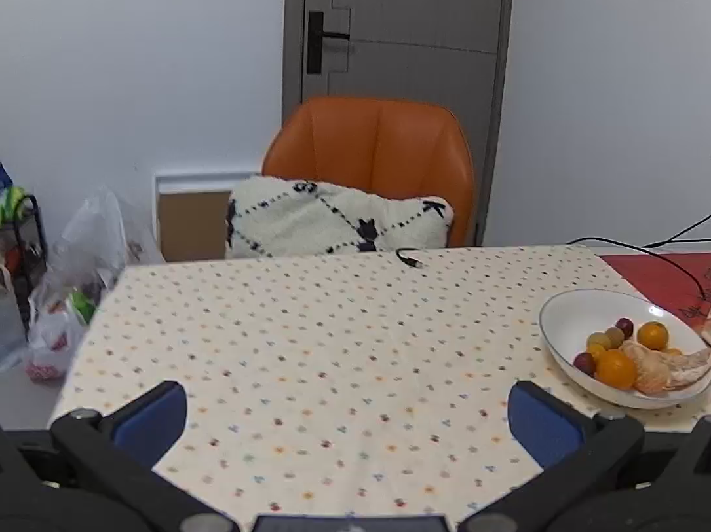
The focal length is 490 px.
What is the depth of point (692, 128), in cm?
96.8
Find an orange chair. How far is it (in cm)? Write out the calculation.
Location: (371, 154)
Opposite edges: (289, 116), (477, 188)
Span in the image = √((477 - 289)² + (188 - 116)²) = 201 px
Real span ≈ 46.8 cm
Depth = focal length × real span / span in the image = 490 × 46.8 / 201 = 114.1 cm
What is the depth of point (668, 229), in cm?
109.5
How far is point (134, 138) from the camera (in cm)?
168.8
